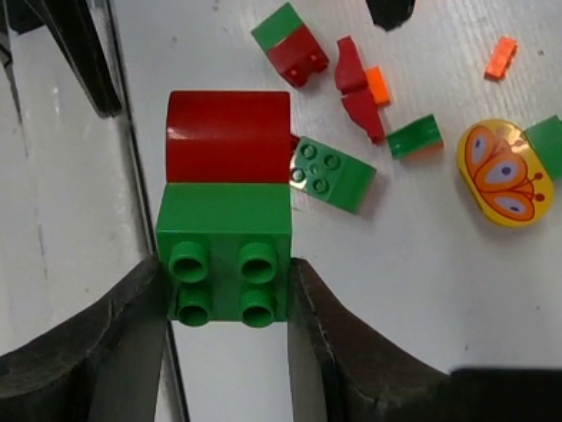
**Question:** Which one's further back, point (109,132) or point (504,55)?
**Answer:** point (109,132)

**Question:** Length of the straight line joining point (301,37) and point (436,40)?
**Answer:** 8.8 centimeters

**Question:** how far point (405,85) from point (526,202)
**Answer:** 10.9 centimeters

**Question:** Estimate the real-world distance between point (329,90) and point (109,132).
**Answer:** 17.4 centimeters

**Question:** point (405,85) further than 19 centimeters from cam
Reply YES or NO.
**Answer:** YES

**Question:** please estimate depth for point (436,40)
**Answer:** 36.6 centimeters

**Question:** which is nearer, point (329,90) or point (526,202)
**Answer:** point (526,202)

